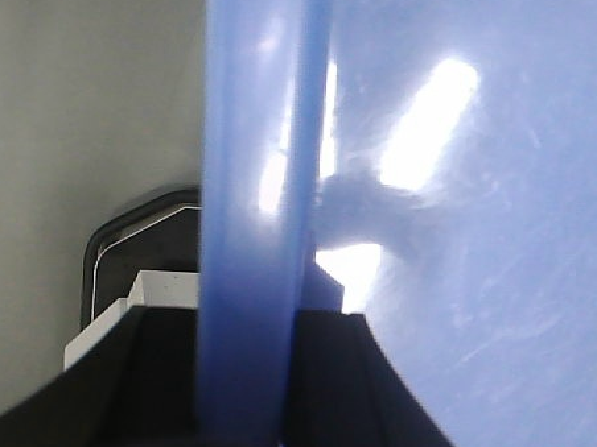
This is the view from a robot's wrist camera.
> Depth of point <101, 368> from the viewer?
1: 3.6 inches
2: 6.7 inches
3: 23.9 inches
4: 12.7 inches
1
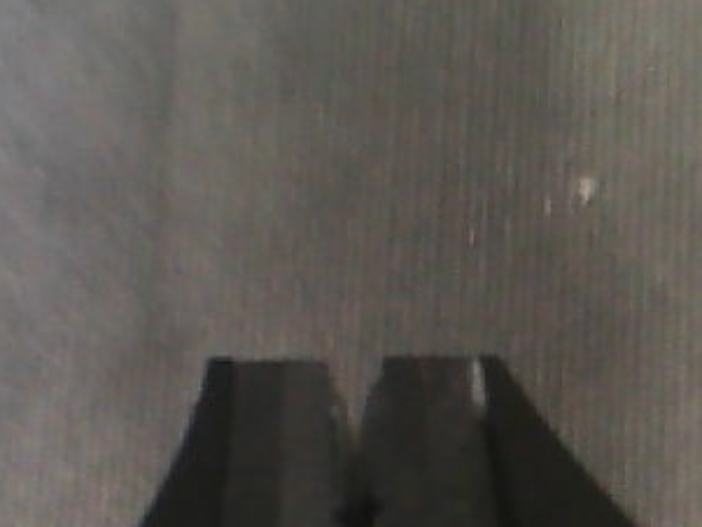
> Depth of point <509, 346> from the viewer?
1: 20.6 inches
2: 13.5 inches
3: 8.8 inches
3
